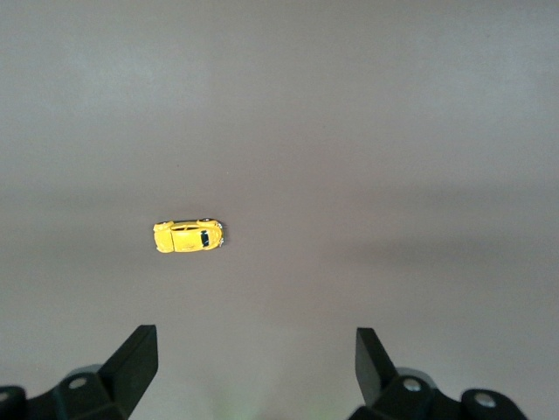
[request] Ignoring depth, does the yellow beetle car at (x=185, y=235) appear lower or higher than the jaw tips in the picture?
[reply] In the picture, the yellow beetle car at (x=185, y=235) appears higher than the jaw tips.
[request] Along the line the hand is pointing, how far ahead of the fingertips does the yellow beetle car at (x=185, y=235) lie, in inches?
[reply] About 13.4 in, forward only.
